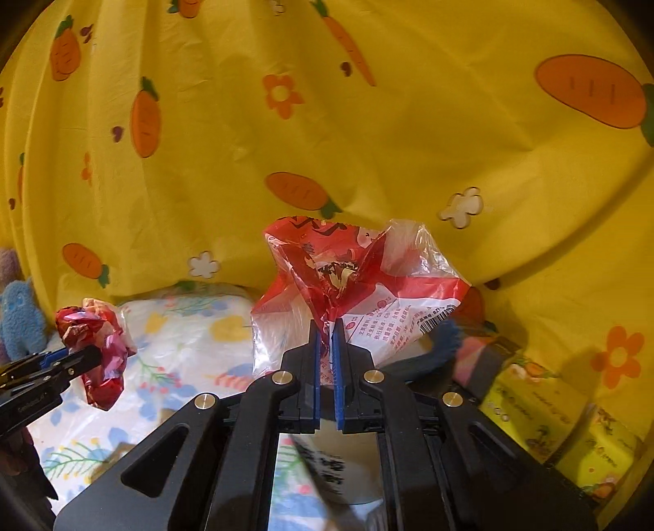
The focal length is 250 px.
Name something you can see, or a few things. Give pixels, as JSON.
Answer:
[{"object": "red-and-clear wrapper", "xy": [356, 286]}]

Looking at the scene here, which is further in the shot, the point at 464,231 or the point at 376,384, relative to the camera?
the point at 464,231

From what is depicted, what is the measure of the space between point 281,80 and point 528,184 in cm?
38.8

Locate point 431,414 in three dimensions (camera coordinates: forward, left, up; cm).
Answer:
(6.3, -3.3, -4.5)

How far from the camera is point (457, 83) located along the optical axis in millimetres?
214

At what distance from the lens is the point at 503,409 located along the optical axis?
235mm

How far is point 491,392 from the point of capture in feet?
0.855

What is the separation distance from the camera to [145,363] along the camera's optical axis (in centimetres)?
32.5

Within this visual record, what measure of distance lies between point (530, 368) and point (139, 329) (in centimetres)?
68.9

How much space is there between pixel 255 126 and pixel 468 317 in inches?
21.08

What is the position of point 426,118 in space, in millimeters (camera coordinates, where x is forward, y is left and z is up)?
(271, -134, 197)

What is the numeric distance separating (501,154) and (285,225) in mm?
286

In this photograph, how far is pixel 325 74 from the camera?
13.81 inches

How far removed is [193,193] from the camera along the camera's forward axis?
425mm

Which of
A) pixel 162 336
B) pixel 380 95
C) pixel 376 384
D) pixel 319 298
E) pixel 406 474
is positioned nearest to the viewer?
pixel 406 474

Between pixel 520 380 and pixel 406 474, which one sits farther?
pixel 520 380

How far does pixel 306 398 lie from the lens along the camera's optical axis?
7.2cm

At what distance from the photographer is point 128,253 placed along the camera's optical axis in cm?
39.9
